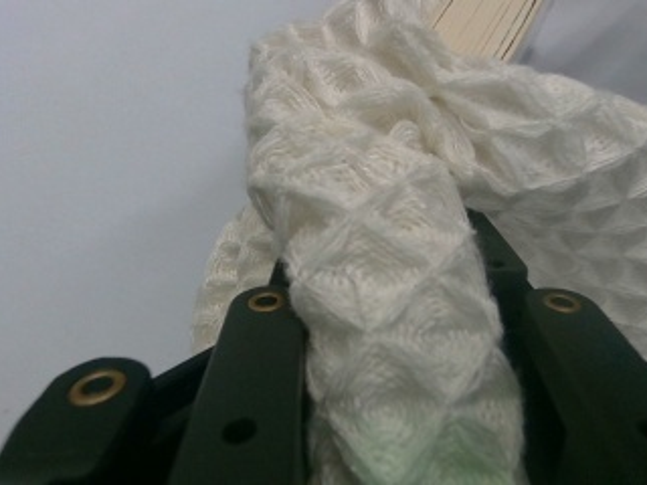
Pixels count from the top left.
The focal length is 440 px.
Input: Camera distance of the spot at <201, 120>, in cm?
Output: 23.7
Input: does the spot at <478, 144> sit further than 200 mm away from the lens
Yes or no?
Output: No.
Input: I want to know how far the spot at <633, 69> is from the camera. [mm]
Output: 236
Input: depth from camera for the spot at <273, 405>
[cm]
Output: 5.7
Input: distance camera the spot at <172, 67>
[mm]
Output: 255
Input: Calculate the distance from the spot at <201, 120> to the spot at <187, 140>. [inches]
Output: 0.6
